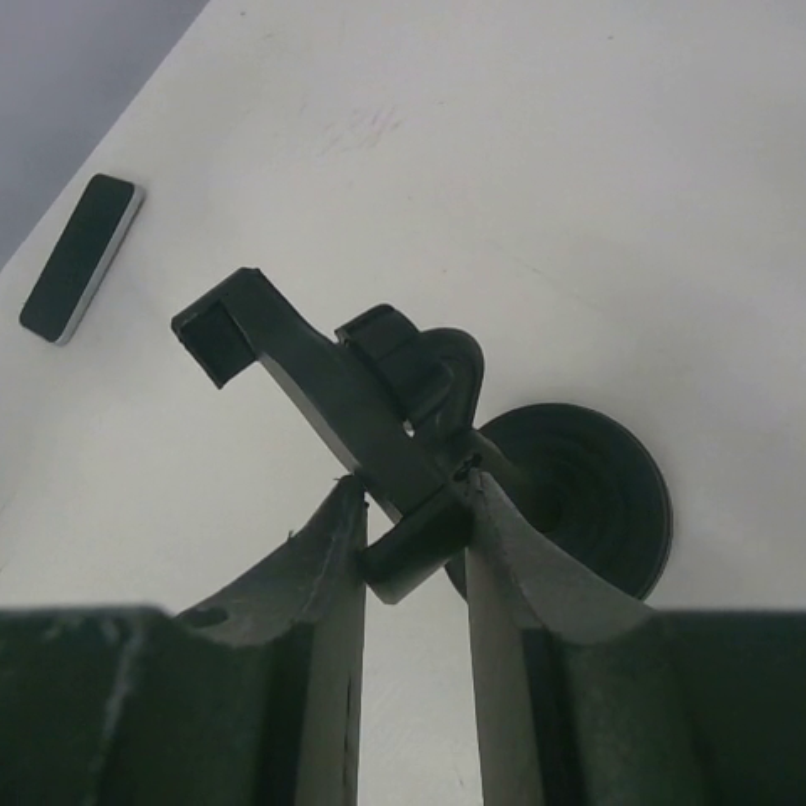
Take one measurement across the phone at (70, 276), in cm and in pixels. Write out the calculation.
True size ≈ 14.3 cm
Edges: (40, 335), (121, 180)
Size in the image = √((121 - 40)² + (335 - 180)²) = 175 px
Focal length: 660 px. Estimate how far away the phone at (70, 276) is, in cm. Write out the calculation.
Distance = focal length · true size / size in the image = 660 · 14.3 / 175 = 53.9 cm
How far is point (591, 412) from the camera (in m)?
0.318
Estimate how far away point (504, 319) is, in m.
0.363
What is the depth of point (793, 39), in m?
0.340
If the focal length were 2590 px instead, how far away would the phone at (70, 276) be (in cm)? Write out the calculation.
Distance = focal length · true size / size in the image = 2590 · 14.3 / 175 = 211.6 cm
